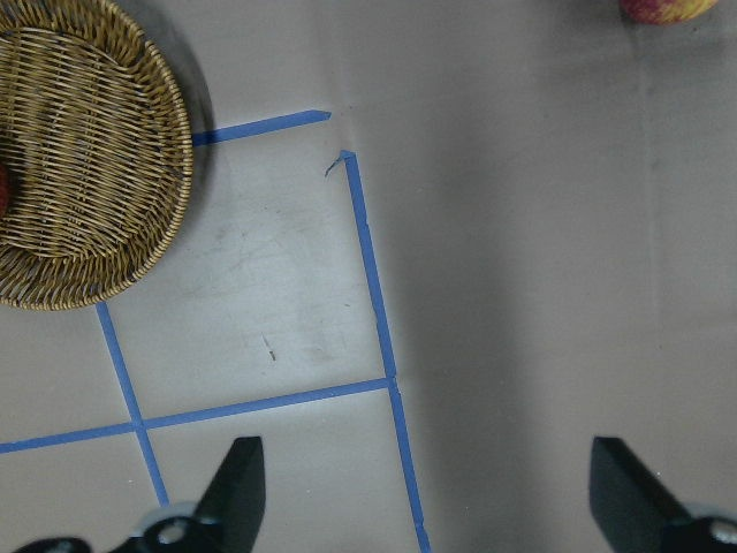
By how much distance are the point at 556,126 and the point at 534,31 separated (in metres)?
0.074

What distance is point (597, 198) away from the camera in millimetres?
440

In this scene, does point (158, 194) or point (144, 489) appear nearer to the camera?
point (158, 194)

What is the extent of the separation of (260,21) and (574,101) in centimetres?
25.3

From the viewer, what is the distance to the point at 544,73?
0.418 metres

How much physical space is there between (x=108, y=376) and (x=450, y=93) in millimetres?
380

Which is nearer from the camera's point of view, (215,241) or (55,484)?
(215,241)

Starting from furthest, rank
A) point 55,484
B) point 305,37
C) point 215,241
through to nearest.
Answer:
point 55,484
point 215,241
point 305,37

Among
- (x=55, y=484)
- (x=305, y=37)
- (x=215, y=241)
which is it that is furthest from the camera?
(x=55, y=484)

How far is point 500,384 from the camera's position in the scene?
1.561ft

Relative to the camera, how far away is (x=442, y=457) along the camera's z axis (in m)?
0.492

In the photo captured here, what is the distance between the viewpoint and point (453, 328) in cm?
46.4

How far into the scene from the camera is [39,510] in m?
0.504

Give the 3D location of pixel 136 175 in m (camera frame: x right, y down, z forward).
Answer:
(-0.190, -0.080, 0.426)

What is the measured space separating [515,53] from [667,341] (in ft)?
0.917

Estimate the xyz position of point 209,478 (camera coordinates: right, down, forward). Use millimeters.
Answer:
(-154, 190, 496)

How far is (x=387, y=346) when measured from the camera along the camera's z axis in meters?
0.467

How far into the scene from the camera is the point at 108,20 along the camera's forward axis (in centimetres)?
38.1

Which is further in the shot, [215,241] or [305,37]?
[215,241]

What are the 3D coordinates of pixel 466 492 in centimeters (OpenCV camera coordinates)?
(8.8, 20.4, 50.0)

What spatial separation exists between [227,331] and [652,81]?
40.5 centimetres

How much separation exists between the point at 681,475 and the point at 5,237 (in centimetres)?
63.3

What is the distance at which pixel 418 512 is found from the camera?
19.87 inches
